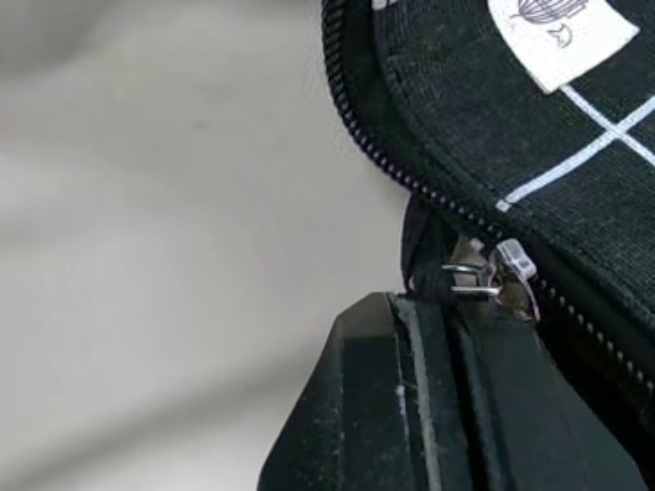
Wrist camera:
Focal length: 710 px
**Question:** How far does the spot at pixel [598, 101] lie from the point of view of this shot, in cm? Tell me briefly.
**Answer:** It's 11.2 cm away.

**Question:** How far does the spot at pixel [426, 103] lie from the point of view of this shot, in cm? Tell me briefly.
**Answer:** It's 11.7 cm away.

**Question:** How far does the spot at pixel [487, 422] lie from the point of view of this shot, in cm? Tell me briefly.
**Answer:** It's 6.4 cm away.

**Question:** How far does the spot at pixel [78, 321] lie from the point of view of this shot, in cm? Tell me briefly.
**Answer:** It's 13.6 cm away.

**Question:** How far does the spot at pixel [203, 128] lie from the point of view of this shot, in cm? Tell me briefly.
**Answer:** It's 15.4 cm away.

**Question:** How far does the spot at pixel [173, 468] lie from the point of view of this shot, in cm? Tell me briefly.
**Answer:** It's 11.9 cm away.

